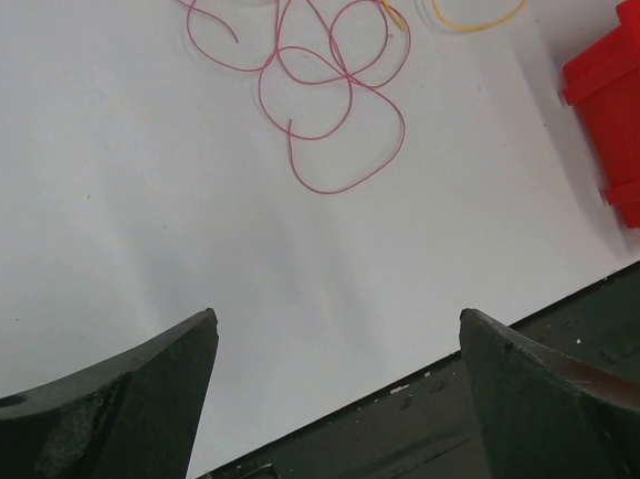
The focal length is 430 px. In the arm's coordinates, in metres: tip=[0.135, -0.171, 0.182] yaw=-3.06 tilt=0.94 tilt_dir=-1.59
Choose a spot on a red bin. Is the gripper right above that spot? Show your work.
Red bin: at (629, 85)
Going straight down, the gripper lands at: (307, 304)
Gap right in the picture ≈ 0.221 m
Gap up in the picture ≈ 0.153 m
Picture right, in the arm's axes = (cos(yaw), sin(yaw)) = (cos(-3.06), sin(-3.06)) = (-0.997, -0.082)
Picture up, in the arm's axes = (-sin(yaw), cos(yaw)) = (0.082, -0.997)
Move = gap right × picture right + gap up × picture up = 0.221 × (-0.997, -0.082) + 0.153 × (0.082, -0.997) = (-0.208, -0.171) m
Target = tip + move = (0.135, -0.171) + (-0.208, -0.171) = (-0.073, -0.342) m
Length of the move = √((-0.208)² + (-0.171)²) = 0.269 m
Lined up (within 0.02 m)? 0.269 ≥ 0.02, so no
